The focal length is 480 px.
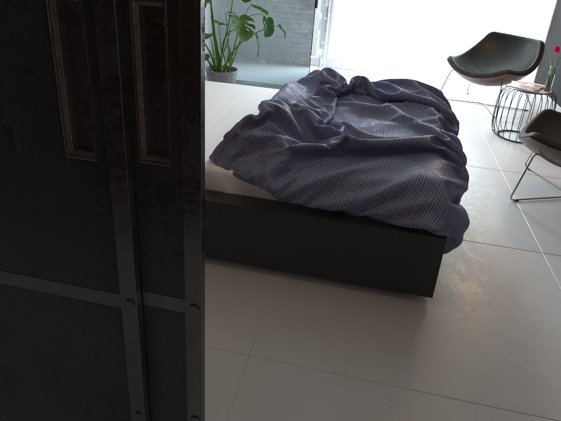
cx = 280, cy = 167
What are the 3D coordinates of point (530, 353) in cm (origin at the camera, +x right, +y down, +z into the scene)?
(97, 72, 187)

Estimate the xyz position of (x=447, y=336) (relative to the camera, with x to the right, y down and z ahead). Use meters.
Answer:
(0.66, 0.67, 1.92)

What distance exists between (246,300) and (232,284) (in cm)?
12

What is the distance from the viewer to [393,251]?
2.03 metres

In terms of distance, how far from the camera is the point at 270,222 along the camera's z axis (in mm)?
2097

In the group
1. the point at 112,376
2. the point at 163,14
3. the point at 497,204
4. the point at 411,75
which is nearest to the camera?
the point at 163,14

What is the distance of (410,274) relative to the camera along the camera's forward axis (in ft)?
6.75

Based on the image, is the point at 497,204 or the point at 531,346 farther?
the point at 497,204

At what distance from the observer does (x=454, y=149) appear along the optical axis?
8.01 feet

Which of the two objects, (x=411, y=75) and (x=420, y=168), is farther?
(x=411, y=75)

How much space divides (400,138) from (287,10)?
3.01 meters

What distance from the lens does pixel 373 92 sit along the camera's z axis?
9.80 feet

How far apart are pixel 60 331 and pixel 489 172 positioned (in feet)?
10.2

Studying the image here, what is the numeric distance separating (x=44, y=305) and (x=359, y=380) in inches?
44.3

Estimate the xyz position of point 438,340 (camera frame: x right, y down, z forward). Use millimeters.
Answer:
(622, 680, 1904)

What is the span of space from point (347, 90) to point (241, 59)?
2336 millimetres

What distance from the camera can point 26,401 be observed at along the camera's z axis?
117 centimetres

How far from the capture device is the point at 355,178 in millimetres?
2084

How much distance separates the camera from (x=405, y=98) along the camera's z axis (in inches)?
112

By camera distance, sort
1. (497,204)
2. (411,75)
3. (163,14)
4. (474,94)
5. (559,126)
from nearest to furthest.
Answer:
(163,14) → (497,204) → (559,126) → (474,94) → (411,75)

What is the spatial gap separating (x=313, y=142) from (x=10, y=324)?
64.2 inches

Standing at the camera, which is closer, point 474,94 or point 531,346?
point 531,346

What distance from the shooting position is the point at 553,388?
1723mm
